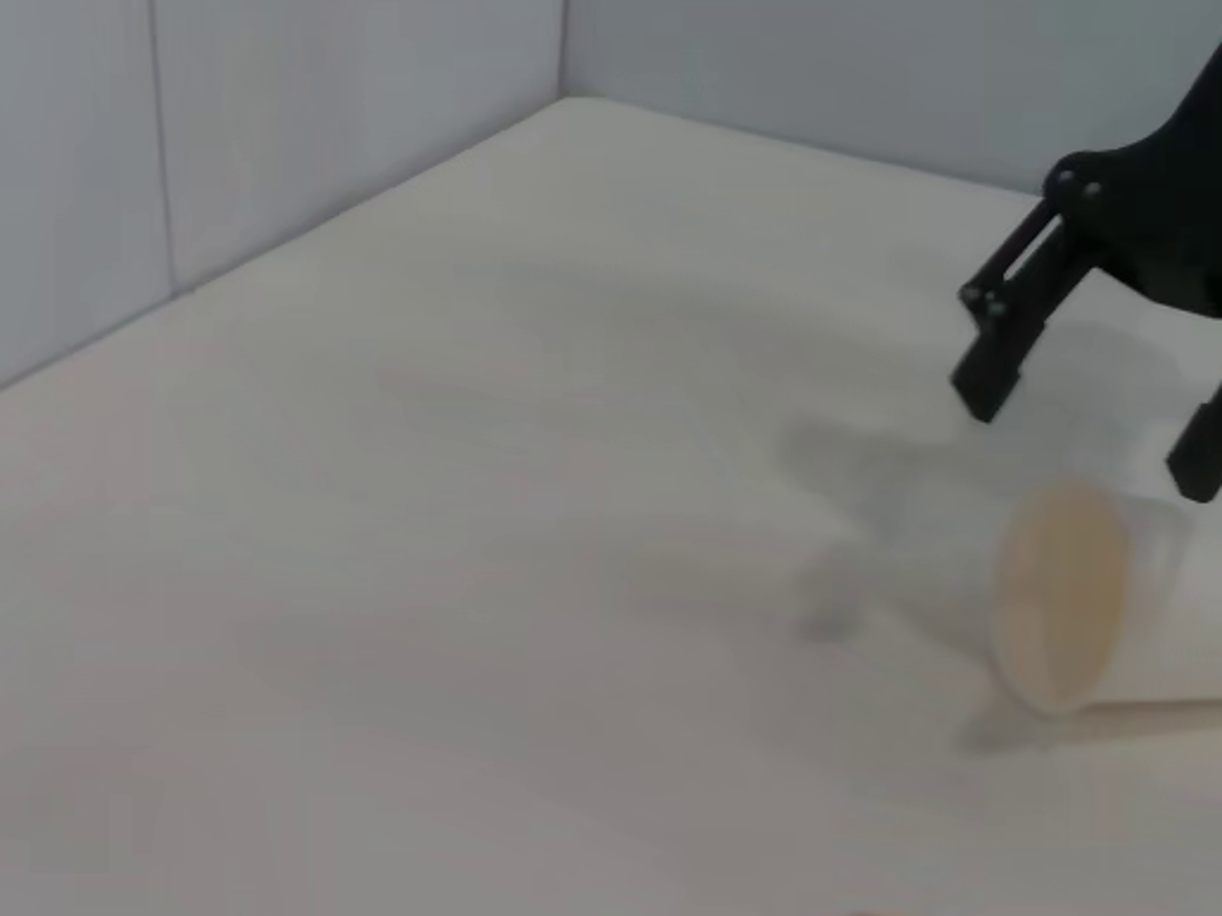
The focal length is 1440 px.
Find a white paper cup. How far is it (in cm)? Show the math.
Pixel: (1125, 606)
Opposite edges: (1173, 509), (1173, 701)
Apparent span = 701 − 509 = 192 px
Physical span ≈ 5.8 cm
Depth = focal length × physical span ÷ apparent span = 1440 × 5.8 ÷ 192 = 43.5 cm
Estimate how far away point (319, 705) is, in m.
0.407
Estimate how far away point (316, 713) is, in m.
0.405
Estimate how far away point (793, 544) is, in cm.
51.0
